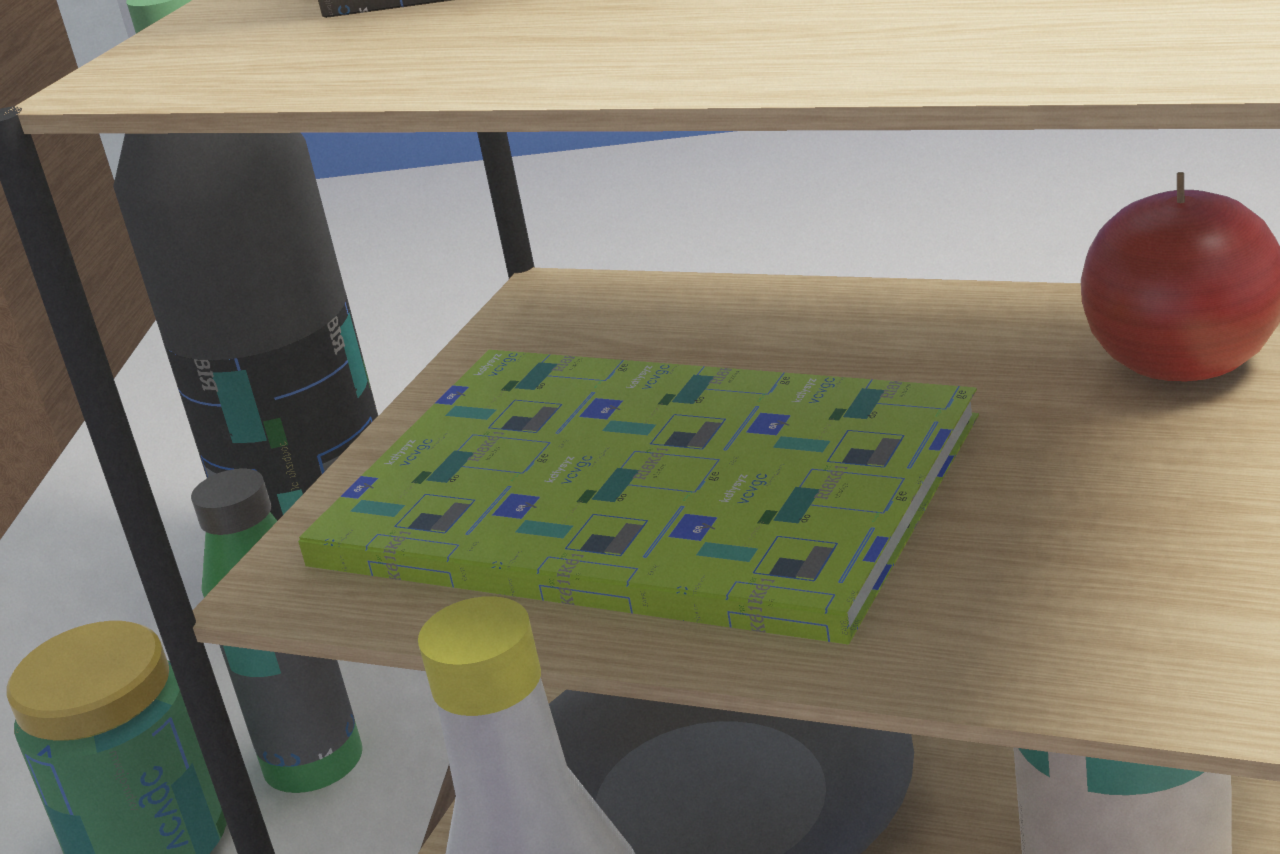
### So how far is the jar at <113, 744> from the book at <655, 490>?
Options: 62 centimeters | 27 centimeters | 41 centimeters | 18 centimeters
27 centimeters

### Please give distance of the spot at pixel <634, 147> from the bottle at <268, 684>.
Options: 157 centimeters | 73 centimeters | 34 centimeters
73 centimeters

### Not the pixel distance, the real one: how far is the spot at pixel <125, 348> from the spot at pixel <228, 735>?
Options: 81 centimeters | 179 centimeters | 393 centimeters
179 centimeters

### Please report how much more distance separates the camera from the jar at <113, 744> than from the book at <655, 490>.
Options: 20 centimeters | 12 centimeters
12 centimeters

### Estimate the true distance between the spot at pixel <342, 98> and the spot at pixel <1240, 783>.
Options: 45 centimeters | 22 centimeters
45 centimeters

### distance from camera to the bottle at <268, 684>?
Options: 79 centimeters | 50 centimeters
79 centimeters

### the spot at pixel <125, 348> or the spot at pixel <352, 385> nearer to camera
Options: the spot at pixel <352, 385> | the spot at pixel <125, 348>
the spot at pixel <352, 385>

